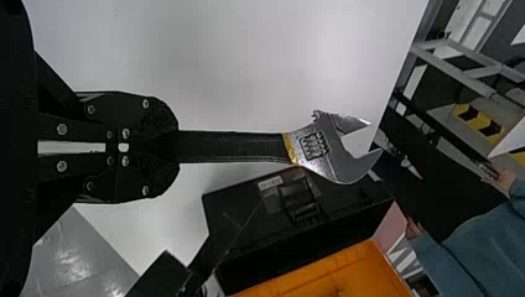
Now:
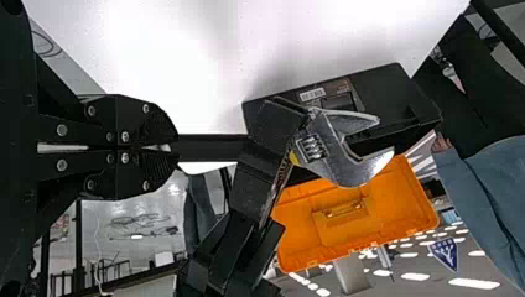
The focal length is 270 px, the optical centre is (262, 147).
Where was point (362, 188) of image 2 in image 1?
[336, 282]
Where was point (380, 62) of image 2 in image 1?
hidden
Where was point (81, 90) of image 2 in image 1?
hidden
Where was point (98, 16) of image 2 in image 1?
hidden
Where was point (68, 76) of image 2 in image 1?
hidden
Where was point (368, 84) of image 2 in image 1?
hidden
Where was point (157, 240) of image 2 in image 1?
out of view
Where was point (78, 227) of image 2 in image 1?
out of view
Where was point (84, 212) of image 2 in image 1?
out of view
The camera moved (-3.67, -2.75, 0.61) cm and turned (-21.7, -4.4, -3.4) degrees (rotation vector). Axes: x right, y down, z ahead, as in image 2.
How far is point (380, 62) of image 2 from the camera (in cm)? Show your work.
Same point in image 1: hidden, so can't triangulate
Depth ≈ 52.4 cm
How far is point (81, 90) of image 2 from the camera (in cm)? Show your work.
Same point in image 1: hidden, so can't triangulate
Depth ≈ 140.3 cm
